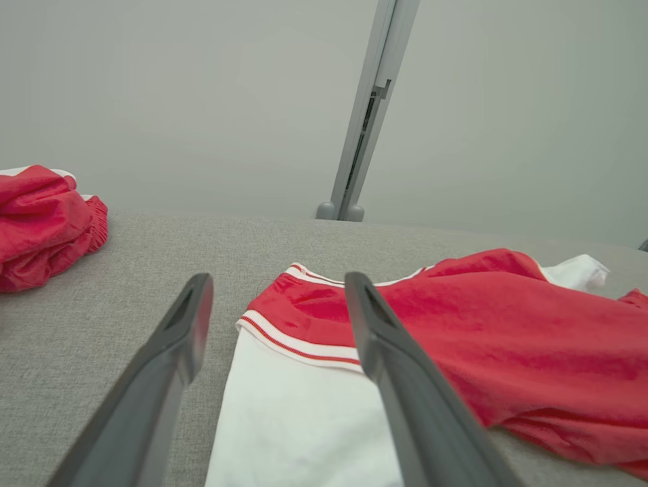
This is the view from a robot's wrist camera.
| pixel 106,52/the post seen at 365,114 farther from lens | The post seen at 365,114 |
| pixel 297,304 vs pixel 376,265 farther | Pixel 376,265 |
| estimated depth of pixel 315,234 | 39.3 centimetres |
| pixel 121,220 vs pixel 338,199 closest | Pixel 121,220 |
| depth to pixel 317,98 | 64.8 centimetres |
